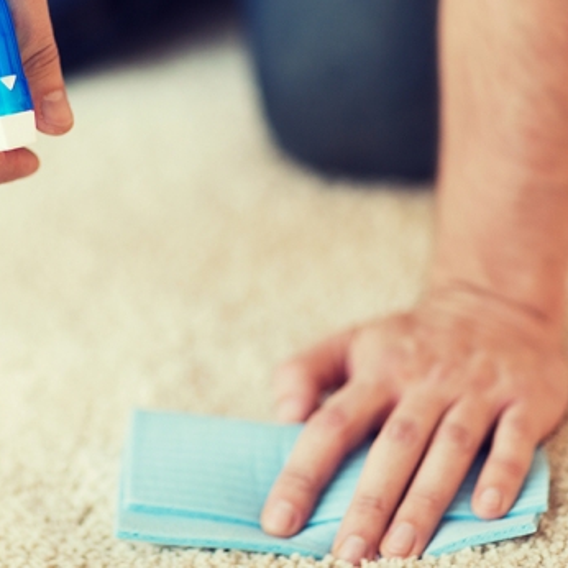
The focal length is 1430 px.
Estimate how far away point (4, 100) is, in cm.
52.8
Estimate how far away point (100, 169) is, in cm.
87.0
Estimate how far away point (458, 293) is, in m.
0.677
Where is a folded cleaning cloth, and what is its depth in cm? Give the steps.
Location: (238, 483)
Endpoints: (123, 476), (537, 516)
Size in the image = sqrt((537 - 123)^2 + (516 - 476)^2) = 416 px
Actual size ≈ 17.5 cm
Depth = focal length * actual size / size in the image = 1430 * 17.5 / 416 = 60.2 cm
